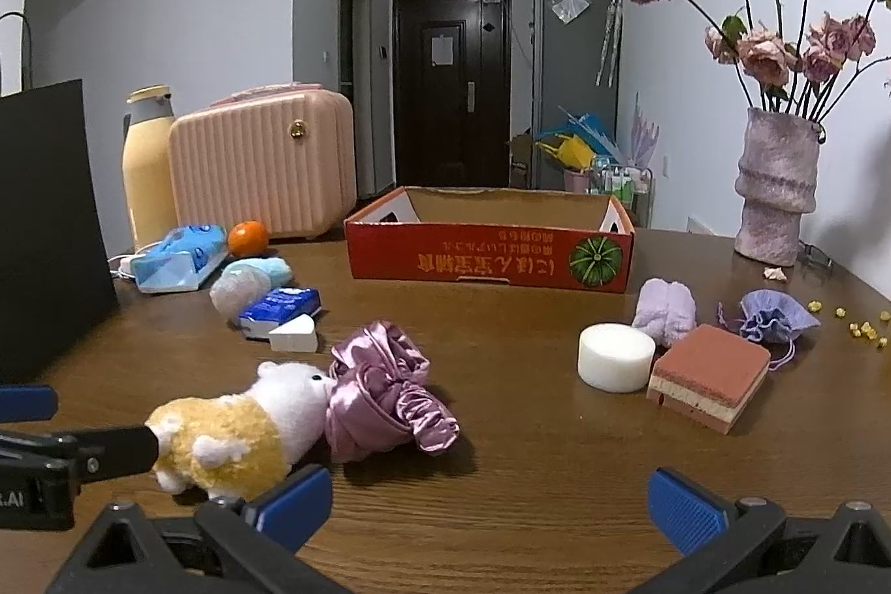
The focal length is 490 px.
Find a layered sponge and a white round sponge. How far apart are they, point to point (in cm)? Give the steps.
Layered sponge: pixel (710, 375), depth ≈ 32.4 cm
White round sponge: pixel (616, 357), depth ≈ 34.9 cm
Difference across the image ≈ 6.6 cm
Depth difference = 34.9 - 32.4 = 2.5 cm
Total distance = √(difference across the image² + depth difference²) = √(6.6² + 2.5²) = 7.1 cm
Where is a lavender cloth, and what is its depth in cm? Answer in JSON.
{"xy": [665, 306], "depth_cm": 40.0}
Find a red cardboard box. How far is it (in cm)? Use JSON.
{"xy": [491, 261], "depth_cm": 52.7}
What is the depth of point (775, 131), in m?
0.56
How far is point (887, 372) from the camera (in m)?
0.38
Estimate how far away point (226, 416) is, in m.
0.23
